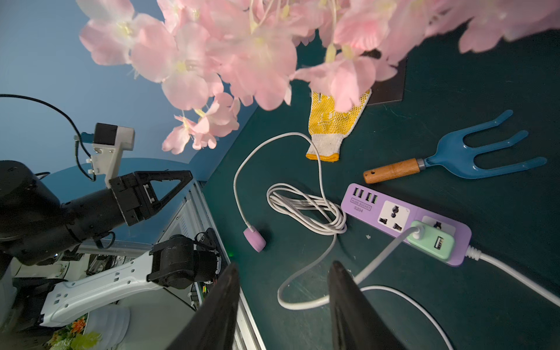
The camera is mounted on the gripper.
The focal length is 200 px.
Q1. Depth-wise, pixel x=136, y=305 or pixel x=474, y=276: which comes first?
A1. pixel x=474, y=276

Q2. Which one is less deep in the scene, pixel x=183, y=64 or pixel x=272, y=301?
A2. pixel x=183, y=64

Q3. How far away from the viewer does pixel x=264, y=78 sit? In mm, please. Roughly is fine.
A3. 93

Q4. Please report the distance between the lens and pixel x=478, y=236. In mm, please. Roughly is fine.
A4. 247

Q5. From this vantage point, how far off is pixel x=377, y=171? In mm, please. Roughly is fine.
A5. 330

